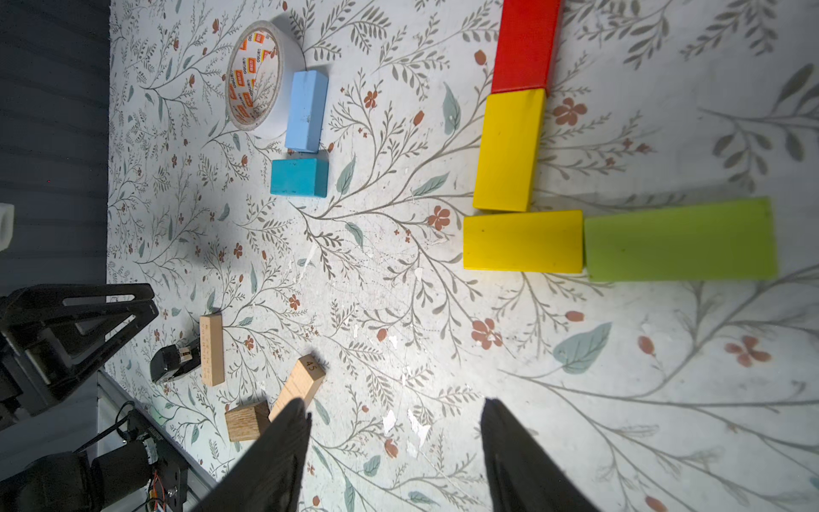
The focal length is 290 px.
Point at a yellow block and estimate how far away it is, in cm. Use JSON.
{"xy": [510, 139], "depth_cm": 15.9}
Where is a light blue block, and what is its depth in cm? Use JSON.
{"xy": [308, 94], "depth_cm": 24.4}
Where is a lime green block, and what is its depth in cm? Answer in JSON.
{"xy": [709, 240], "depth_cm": 12.2}
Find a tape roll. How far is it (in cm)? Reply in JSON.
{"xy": [265, 61], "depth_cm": 29.9}
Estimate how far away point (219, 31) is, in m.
0.346
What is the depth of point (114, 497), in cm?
38.0
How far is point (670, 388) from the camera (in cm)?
13.8
